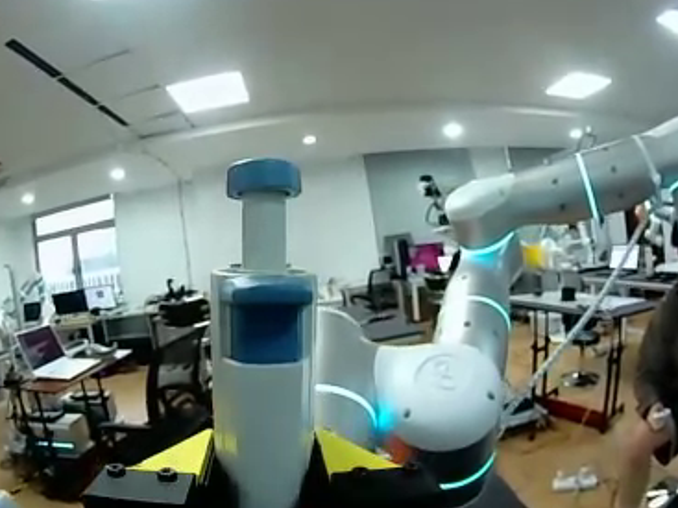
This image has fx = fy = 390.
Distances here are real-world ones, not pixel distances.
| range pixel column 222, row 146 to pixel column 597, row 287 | 14.3 feet |
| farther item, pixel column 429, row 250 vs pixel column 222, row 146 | Pixel column 429, row 250 |
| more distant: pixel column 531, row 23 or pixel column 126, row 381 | Pixel column 126, row 381 |
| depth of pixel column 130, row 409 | 9.6 feet |
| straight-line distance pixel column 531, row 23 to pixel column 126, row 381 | 17.1 feet |
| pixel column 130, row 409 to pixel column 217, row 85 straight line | 9.4 feet |
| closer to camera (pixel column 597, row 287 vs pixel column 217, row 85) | Pixel column 217, row 85 |
